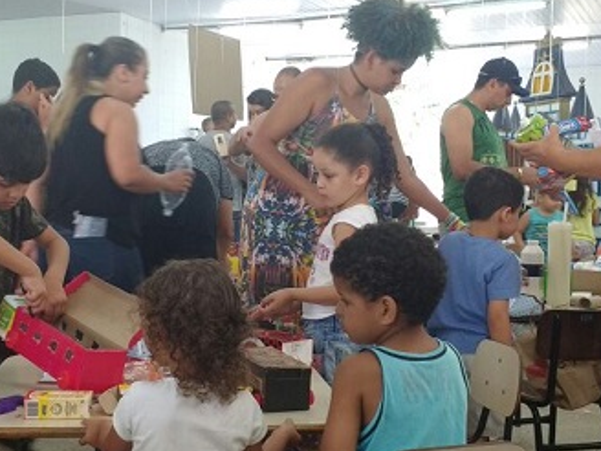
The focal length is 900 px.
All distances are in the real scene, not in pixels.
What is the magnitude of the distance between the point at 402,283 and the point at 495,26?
12.0 meters

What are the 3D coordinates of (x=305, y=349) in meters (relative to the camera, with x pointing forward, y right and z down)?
(2.42, 0.01, 0.33)

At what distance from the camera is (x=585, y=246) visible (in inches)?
230

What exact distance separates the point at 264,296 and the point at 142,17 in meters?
10.4

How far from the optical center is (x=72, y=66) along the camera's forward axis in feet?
10.1

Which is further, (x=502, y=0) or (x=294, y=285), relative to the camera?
(x=502, y=0)

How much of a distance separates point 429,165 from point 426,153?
0.72ft

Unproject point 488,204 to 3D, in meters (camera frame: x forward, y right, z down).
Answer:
(3.39, 0.70, -0.08)

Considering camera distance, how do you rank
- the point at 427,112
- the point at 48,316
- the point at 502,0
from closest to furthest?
the point at 48,316 < the point at 502,0 < the point at 427,112

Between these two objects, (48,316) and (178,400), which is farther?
(48,316)

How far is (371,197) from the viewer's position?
288 centimetres

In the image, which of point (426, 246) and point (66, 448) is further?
point (66, 448)

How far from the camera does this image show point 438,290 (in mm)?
2041

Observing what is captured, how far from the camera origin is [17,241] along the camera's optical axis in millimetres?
2538

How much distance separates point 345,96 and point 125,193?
0.81m

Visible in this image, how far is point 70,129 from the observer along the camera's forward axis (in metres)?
2.97

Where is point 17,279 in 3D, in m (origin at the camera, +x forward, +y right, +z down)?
(2.46, -0.78, 0.15)

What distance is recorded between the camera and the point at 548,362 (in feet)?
11.6

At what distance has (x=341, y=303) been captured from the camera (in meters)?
2.09

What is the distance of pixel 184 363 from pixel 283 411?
376 millimetres

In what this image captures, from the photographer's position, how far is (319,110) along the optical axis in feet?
9.79

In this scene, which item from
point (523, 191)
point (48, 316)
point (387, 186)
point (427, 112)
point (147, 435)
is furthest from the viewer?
point (427, 112)

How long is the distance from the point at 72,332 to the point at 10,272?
0.26m
